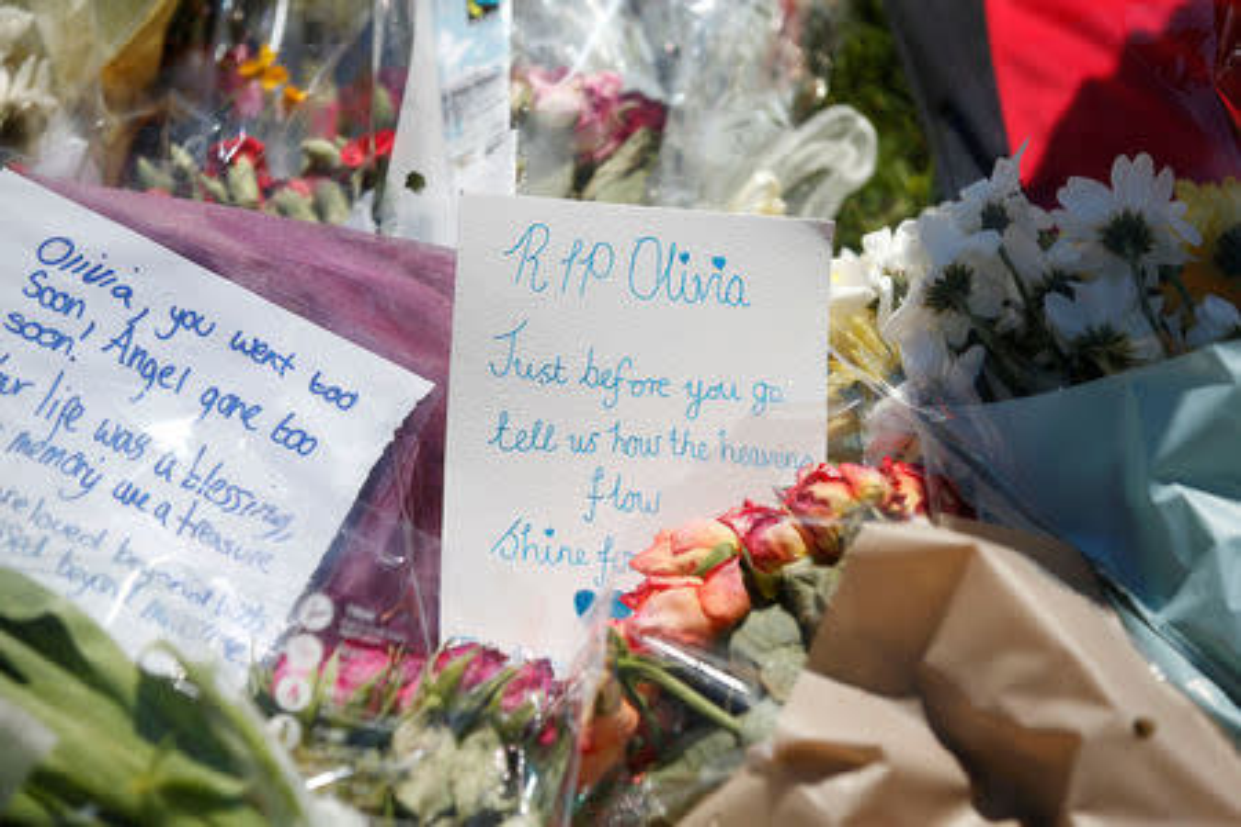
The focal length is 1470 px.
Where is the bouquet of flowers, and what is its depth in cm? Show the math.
Pixel: (586, 136)
Edges: (514, 97), (649, 166)
Size in pixels = sqrt((649 - 514)^2 + (166 - 97)^2) = 152 px
Actual size: about 8.0 cm
Distance from the camera = focal length * actual size / size in pixels = 1470 * 8.0 / 152 = 77.4 cm
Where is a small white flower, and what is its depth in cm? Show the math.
Pixel: (1126, 219)
Edges: (1052, 213), (1195, 230)
Size in pixels = sqrt((1195 - 1052)^2 + (230 - 213)^2) = 144 px
Actual size: about 5.5 cm
Distance from the camera = focal length * actual size / size in pixels = 1470 * 5.5 / 144 = 56.1 cm
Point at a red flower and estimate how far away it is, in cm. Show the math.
Pixel: (688, 607)
Edges: (621, 621), (748, 594)
Size in pixels = sqrt((748 - 621)^2 + (621 - 594)^2) = 130 px
Actual size: about 4.6 cm
Distance from the camera = focal length * actual size / size in pixels = 1470 * 4.6 / 130 = 52.0 cm
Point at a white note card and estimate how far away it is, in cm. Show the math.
Pixel: (613, 395)
Edges: (442, 627), (751, 219)
Size in pixels = sqrt((751 - 442)^2 + (627 - 219)^2) = 512 px
Actual size: about 21.2 cm
Distance from the camera = focal length * actual size / size in pixels = 1470 * 21.2 / 512 = 60.9 cm
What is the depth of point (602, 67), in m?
0.808
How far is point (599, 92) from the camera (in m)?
0.784
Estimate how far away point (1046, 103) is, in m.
0.748
